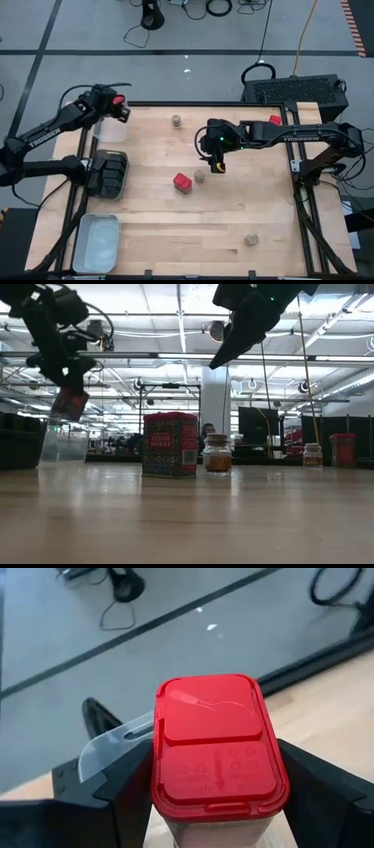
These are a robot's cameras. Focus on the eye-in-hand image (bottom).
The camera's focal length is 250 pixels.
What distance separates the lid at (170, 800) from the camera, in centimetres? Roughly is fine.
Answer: About 8 centimetres.
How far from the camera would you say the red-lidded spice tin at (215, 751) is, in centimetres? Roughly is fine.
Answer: Roughly 9 centimetres.
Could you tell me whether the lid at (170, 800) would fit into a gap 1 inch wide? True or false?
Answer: False.
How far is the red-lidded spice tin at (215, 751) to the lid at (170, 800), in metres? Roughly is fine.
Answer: Estimated: 0.02 metres.
